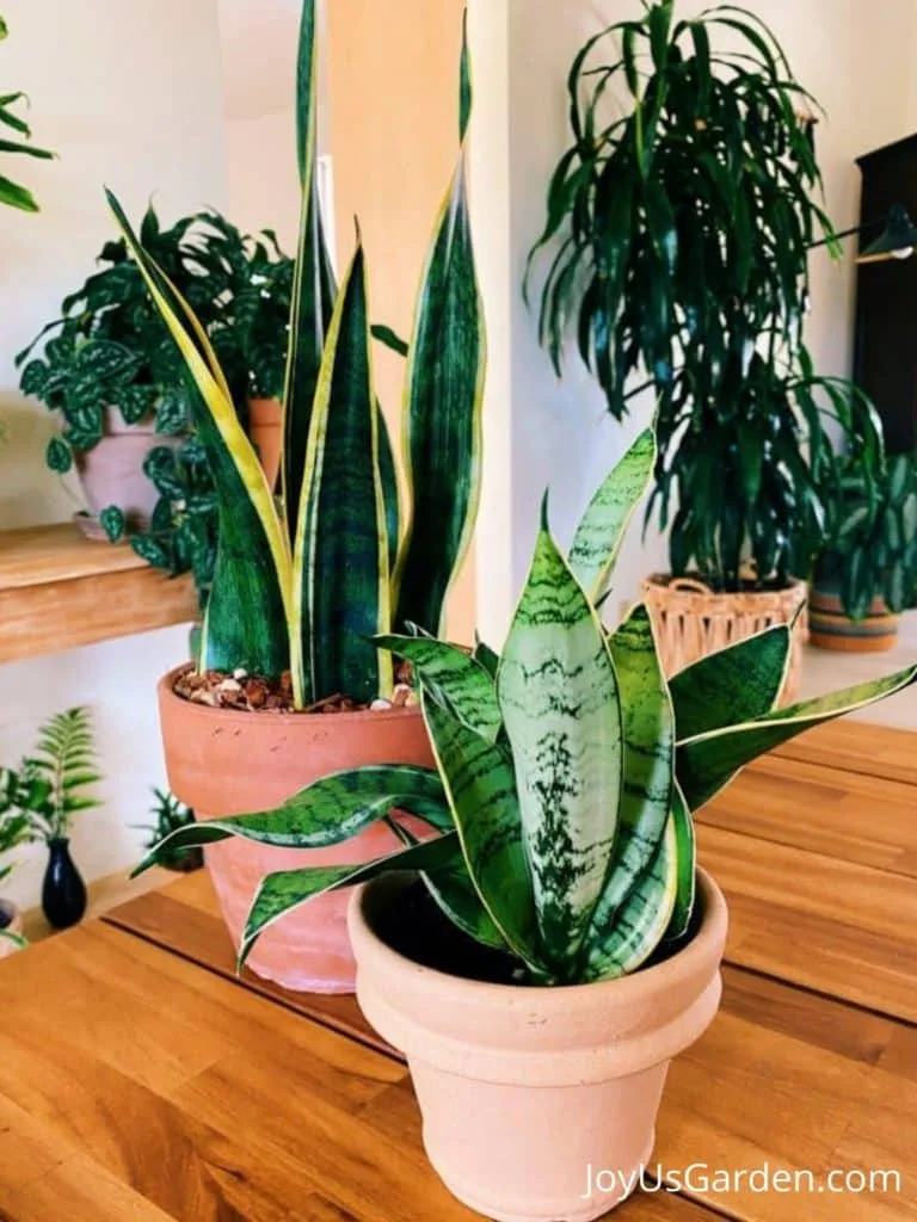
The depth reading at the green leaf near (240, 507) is 88.5 cm.
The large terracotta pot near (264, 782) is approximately 17.6 cm in width.
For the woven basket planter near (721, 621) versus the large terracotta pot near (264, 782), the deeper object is the woven basket planter.
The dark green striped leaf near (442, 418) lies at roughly 91.8 cm from the camera.
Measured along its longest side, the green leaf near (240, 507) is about 35.4 cm.
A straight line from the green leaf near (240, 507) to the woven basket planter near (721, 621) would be 142.7 cm long.
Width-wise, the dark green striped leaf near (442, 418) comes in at 5.0 cm.
